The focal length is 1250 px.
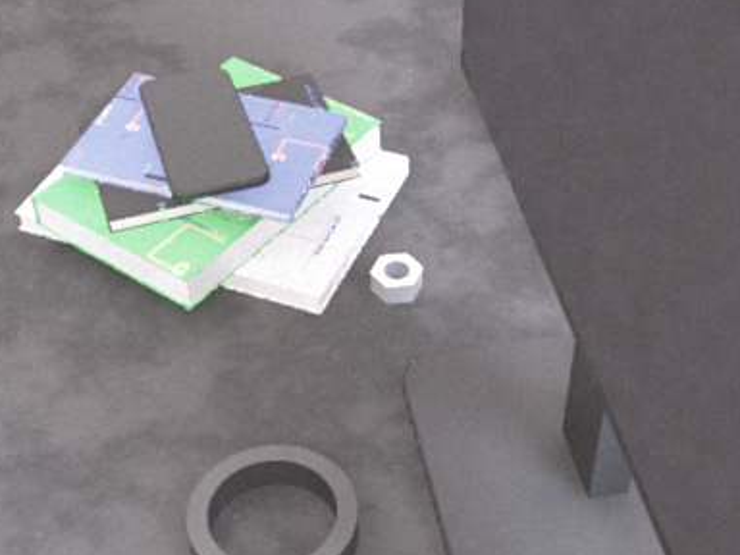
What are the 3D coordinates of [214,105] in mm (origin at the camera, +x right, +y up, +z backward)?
(-116, 128, -935)

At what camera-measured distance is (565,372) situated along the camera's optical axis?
0.817 meters

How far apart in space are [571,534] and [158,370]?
0.971 feet

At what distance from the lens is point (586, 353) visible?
673mm

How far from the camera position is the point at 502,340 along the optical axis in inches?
33.62

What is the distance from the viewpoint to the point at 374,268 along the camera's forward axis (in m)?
0.883

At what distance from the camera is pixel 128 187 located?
0.892m

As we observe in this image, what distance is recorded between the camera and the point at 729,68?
0.448 m

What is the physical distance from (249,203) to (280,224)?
50 millimetres

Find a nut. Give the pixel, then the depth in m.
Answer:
(396, 288), 0.871 m

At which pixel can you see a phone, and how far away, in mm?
[203, 135], 907 mm

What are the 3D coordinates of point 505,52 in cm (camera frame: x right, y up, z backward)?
(8.2, 13.6, -75.9)

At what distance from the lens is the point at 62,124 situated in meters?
1.041

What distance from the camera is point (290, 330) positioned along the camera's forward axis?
0.863 m
